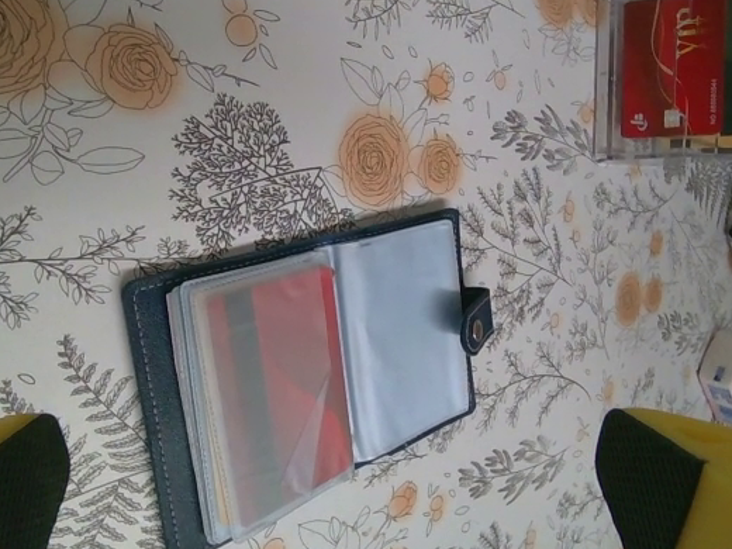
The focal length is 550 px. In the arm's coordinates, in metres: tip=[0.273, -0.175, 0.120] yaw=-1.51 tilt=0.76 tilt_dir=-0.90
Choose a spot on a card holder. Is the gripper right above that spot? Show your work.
Card holder: pixel (144, 297)
Where the gripper would land: (131, 335)
Error right in the picture ≈ 0.005 m
Error up in the picture ≈ 0.011 m
Picture right, in the arm's axes = (cos(yaw), sin(yaw)) = (cos(-1.51), sin(-1.51)) = (0.061, -0.998)
Picture up, in the arm's axes = (-sin(yaw), cos(yaw)) = (0.998, 0.061)
Move = error right · picture right + error up · picture up = 0.005 · (0.061, -0.998) + 0.011 · (0.998, 0.061) = (0.011, -0.004) m
Goal = tip + move = (0.273, -0.175) + (0.011, -0.004) = (0.284, -0.179) m
Distance to move = √(0.011² + (-0.004)²) = 0.012 m
Lined up (within 0.02 m)? 0.012 < 0.02, so yes
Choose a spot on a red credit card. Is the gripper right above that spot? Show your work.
Red credit card: pixel (673, 48)
Where the gripper would land: (131, 335)
Error right in the picture ≈ 0.323 m
Error up in the picture ≈ 0.135 m
Picture right, in the arm's axes = (cos(yaw), sin(yaw)) = (cos(-1.51), sin(-1.51)) = (0.061, -0.998)
Picture up, in the arm's axes = (-sin(yaw), cos(yaw)) = (0.998, 0.061)
Move = error right · picture right + error up · picture up = 0.323 · (0.061, -0.998) + 0.135 · (0.998, 0.061) = (0.154, -0.314) m
Goal = tip + move = (0.273, -0.175) + (0.154, -0.314) = (0.427, -0.489) m
Distance to move = √(0.154² + (-0.314)²) = 0.350 m
Lined up (within 0.02 m)? 0.350 ≥ 0.02, so no
